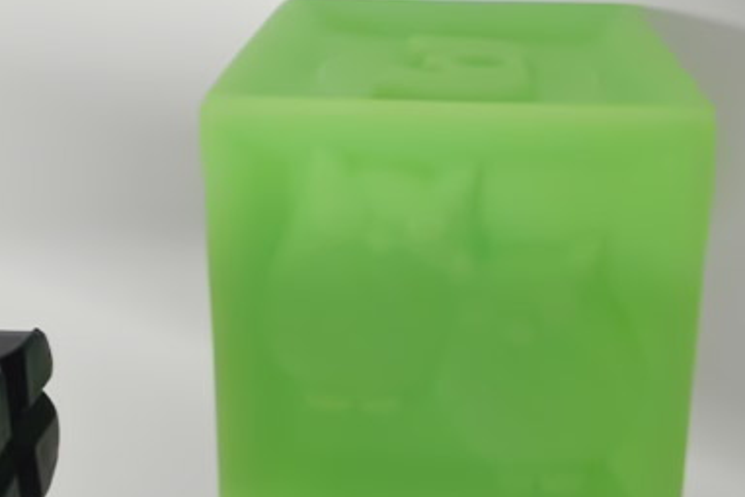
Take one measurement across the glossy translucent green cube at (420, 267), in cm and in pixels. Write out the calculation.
Physical size ≈ 5.4 cm
Opposite edges: (212, 262), (701, 274)
Size in the image = √((701 − 212)² + (274 − 262)²) = 489 px
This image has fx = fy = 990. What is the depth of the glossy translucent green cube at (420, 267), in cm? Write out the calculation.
Distance from the camera = focal length × physical size ÷ size in the image = 990 × 5.4 ÷ 489 = 10.9 cm
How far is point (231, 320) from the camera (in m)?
0.111
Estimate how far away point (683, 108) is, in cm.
10.6
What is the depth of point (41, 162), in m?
0.161
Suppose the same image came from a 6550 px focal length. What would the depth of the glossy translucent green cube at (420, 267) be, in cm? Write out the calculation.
Distance from the camera = focal length × physical size ÷ size in the image = 6550 × 5.4 ÷ 489 = 72.3 cm
